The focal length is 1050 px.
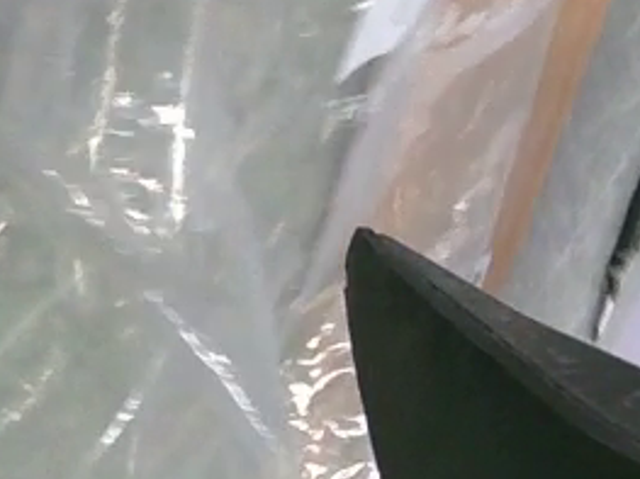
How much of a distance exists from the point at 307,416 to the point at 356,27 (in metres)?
0.17

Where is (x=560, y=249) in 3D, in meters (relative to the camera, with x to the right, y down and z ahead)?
(0.153, 0.004, 0.752)

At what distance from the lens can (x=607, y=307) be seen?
95.9 cm

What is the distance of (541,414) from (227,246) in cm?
25.0

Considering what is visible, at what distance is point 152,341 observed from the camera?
32.2 centimetres

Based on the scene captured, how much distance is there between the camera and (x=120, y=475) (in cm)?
34.0

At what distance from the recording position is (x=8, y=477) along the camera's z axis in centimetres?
28.4

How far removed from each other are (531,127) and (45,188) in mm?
344

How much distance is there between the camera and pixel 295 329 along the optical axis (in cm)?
40.9

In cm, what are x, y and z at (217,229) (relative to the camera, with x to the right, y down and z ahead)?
(-3.3, -0.3, 33.0)

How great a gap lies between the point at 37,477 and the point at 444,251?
0.831 ft

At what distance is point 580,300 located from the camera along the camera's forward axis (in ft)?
2.90

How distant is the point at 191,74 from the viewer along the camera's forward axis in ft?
0.92

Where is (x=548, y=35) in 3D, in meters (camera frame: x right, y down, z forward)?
(0.103, -0.096, 0.514)

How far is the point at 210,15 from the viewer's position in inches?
10.94

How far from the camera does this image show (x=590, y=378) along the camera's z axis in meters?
0.10
